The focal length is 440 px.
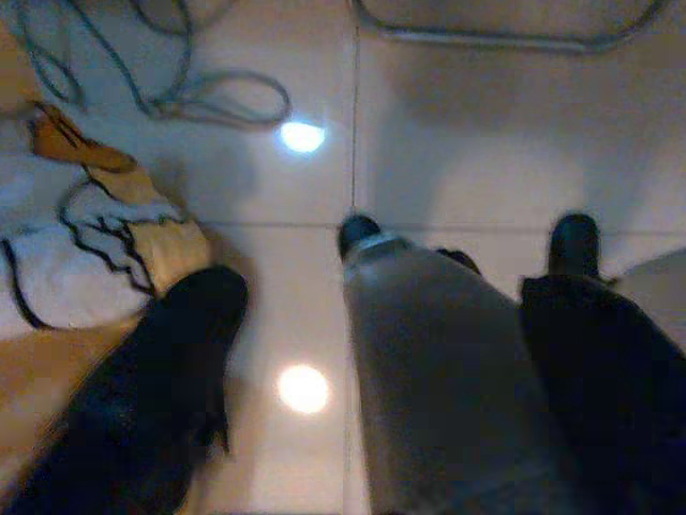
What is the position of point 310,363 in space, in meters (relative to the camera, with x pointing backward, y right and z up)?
(-0.626, -0.052, -0.153)

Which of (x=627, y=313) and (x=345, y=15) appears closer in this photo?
(x=627, y=313)

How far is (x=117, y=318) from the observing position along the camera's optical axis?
1.136ft

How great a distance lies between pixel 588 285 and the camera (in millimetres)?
84

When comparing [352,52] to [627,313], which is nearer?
[627,313]

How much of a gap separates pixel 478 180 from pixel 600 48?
23.1cm

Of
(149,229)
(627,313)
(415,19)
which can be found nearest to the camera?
(627,313)

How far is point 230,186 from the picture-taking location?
23.55 inches

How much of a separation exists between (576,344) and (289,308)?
0.56 meters

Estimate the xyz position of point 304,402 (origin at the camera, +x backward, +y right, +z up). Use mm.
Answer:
(-633, -61, -212)

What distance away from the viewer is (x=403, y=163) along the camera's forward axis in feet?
1.95

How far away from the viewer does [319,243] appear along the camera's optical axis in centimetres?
60.7

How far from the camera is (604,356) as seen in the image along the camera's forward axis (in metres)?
0.07

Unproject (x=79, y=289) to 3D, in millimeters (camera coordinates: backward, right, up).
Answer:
(-320, -196, -24)

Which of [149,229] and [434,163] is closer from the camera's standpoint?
[149,229]

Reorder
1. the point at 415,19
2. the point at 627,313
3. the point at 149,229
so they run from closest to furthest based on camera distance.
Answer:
the point at 627,313 → the point at 149,229 → the point at 415,19

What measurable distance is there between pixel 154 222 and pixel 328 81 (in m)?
0.31

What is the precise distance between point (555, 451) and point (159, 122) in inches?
24.81

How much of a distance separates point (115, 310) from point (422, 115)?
441mm

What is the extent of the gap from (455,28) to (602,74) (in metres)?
0.21

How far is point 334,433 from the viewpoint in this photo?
638 millimetres

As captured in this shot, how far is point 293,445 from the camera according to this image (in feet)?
2.10

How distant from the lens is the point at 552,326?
8.6cm
